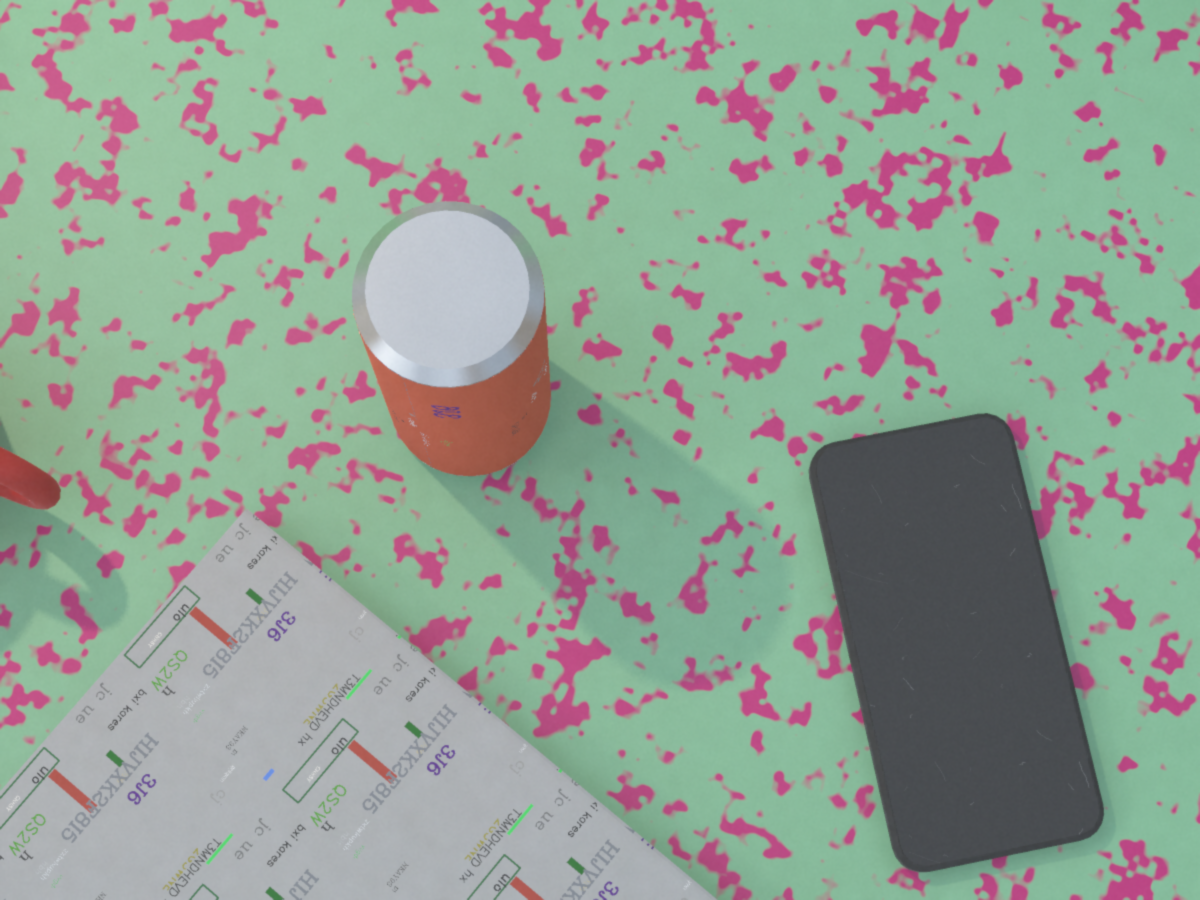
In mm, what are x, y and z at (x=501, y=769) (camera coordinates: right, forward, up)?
(-31, 712, -99)

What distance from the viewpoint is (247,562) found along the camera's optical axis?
0.72 meters

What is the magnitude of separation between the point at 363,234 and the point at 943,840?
275 millimetres

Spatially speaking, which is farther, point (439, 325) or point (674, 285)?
point (674, 285)

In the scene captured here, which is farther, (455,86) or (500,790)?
(455,86)

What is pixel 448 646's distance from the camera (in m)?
0.74

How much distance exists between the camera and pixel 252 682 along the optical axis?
2.354 ft

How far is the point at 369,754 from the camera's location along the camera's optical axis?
0.71 metres

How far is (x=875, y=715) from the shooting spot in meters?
0.73

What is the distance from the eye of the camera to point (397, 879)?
2.314 ft

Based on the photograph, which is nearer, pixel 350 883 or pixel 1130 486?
pixel 350 883

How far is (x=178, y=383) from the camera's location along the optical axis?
0.76 metres

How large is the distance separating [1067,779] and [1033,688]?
0.03 metres

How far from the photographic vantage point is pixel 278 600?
0.72 metres

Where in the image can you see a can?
[456,335]

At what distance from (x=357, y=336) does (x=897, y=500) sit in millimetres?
186

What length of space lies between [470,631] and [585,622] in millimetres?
37

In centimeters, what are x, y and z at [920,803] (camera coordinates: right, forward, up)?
(10.1, 72.3, -11.2)
